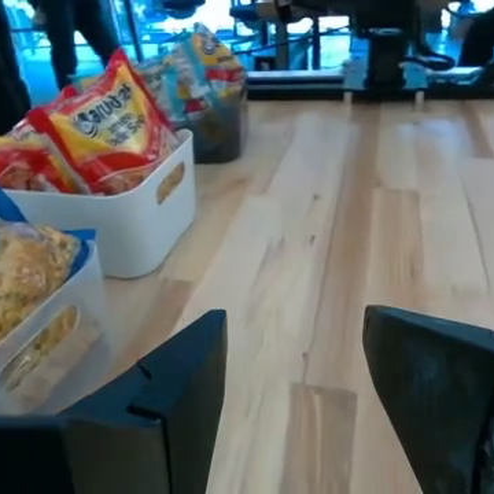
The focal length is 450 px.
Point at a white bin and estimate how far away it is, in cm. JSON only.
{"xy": [140, 218], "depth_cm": 33.7}
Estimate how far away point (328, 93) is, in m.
0.73
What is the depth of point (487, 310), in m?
0.30
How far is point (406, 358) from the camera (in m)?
0.08
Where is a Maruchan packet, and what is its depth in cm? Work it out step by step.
Pixel: (109, 131)
Opposite edges: (82, 95), (141, 180)
Apparent span = sqrt((141 - 82)^2 + (180 - 95)^2) = 103 px
Real span ≈ 7.7 cm
Depth = focal length * real span / apparent span = 450 * 7.7 / 103 = 33.6 cm
